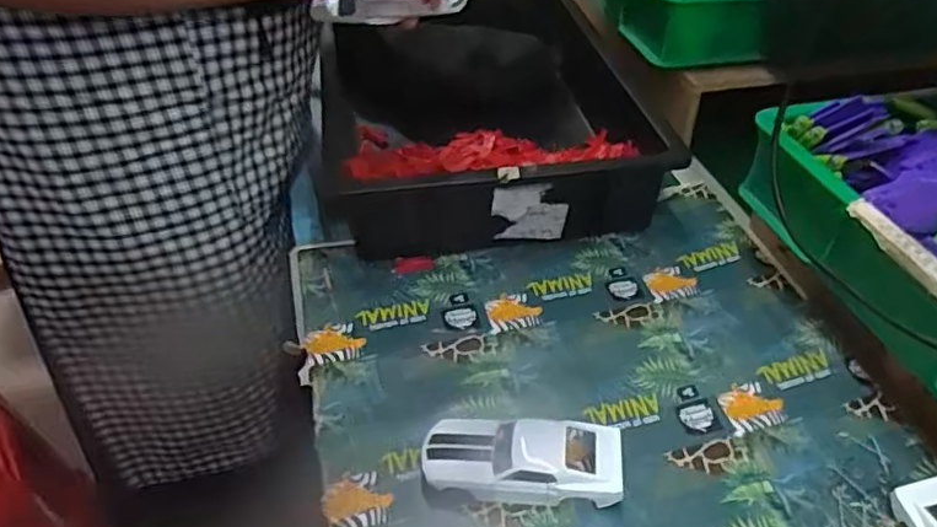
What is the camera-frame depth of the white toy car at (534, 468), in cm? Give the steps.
Edge pixels: (420, 458), (623, 465)
True size across the view ≈ 13.5 cm
Size in pixels = √((623 - 420)² + (465 - 458)²) = 203 px
Focal length ≈ 700 px
Distance = focal length · true size / size in pixels = 700 · 13.5 / 203 = 46.6 cm
